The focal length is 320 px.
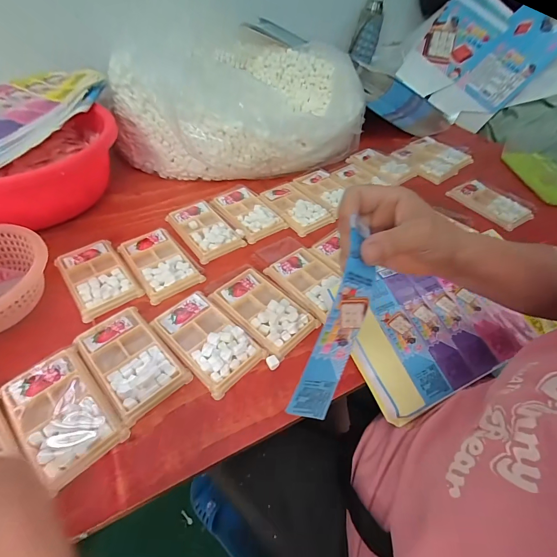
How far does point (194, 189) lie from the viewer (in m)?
0.631

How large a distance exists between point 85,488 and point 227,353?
17.7 centimetres

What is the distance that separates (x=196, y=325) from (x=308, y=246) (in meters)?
0.222

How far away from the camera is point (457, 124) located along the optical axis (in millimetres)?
820

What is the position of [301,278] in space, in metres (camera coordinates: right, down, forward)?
(0.033, 0.000, 0.472)

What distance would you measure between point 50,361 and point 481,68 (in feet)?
3.461

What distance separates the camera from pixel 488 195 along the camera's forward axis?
607 millimetres

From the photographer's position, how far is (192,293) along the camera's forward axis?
1.507 feet

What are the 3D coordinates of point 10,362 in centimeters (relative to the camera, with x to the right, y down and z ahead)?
(-30.8, 9.7, 37.3)

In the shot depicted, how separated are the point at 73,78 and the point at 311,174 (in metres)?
0.476

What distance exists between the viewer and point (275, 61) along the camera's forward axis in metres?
0.732

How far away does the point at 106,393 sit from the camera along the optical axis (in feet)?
1.137

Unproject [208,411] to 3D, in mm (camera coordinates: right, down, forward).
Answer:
(-76, 143, 350)

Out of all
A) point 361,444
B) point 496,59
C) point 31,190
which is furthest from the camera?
point 496,59

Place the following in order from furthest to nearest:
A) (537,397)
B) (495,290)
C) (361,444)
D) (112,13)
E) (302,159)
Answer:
(112,13), (302,159), (361,444), (495,290), (537,397)

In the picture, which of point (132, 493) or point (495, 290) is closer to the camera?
point (132, 493)

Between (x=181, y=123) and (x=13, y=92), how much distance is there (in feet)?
1.003

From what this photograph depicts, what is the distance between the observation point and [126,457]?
1.036 feet

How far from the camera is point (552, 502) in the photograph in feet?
0.586

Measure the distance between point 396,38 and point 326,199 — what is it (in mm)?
791

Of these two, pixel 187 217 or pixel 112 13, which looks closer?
pixel 187 217

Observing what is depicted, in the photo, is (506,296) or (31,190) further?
(31,190)

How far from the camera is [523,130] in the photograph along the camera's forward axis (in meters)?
0.749
